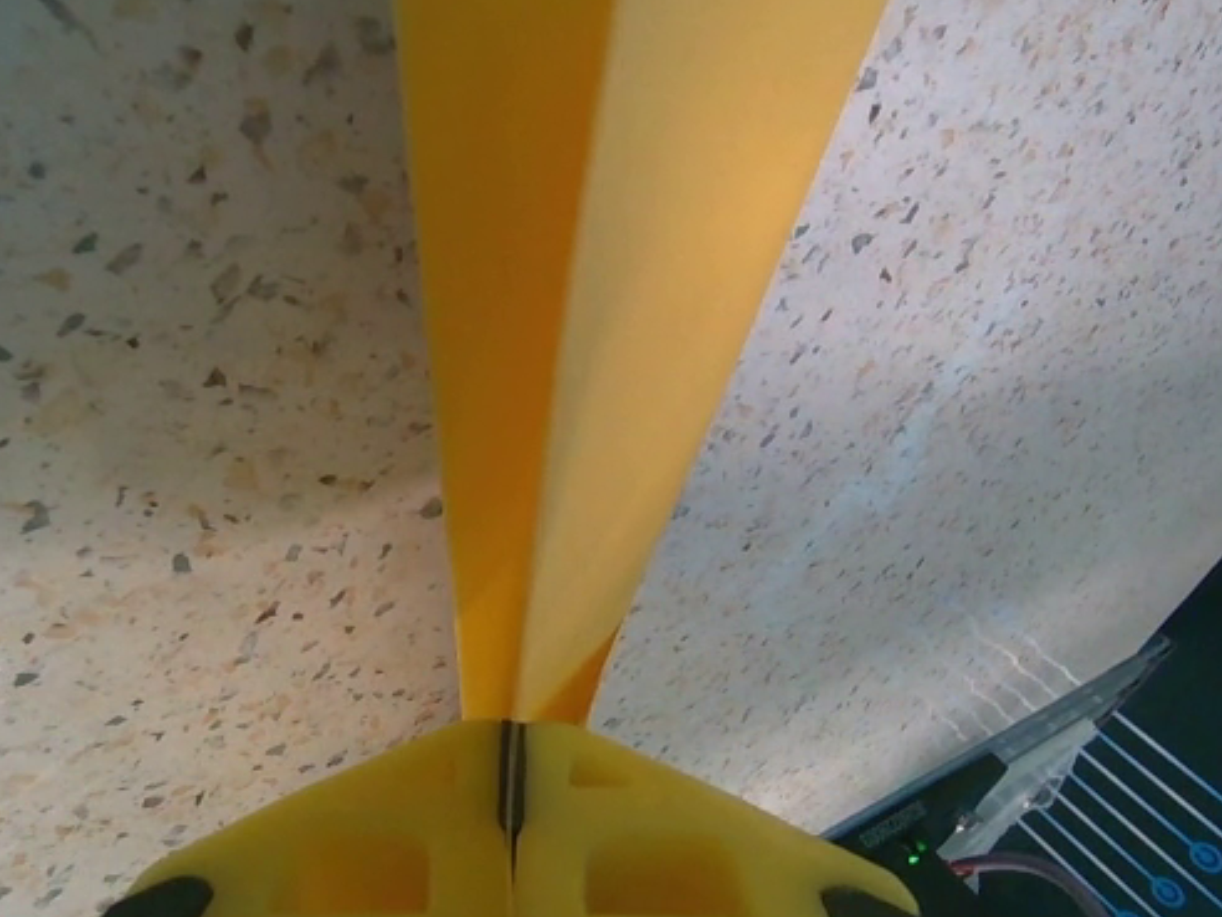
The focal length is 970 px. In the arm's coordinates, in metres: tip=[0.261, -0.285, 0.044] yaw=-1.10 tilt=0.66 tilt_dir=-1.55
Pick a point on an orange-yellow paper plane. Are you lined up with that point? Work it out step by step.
Orange-yellow paper plane: pixel (577, 269)
Where the gripper would land, going straight down: (351, 547)
Error right in the picture ~ 0.024 m
Error up in the picture ~ 0.036 m
Picture right, in the arm's axes = (cos(yaw), sin(yaw)) = (cos(-1.10), sin(-1.10)) = (0.454, -0.891)
Picture up, in the arm's axes = (-sin(yaw), cos(yaw)) = (0.891, 0.454)
Move = error right * picture right + error up * picture up = 0.024 * (0.454, -0.891) + 0.036 * (0.891, 0.454) = (0.043, -0.005) m
Goal = tip + move = (0.261, -0.285) + (0.043, -0.005) = (0.304, -0.290) m
Length of the move = sqrt(0.043**2 + (-0.005)**2) = 0.043 m
Lined up (within 0.02 m)? 0.043 >= 0.02, so no
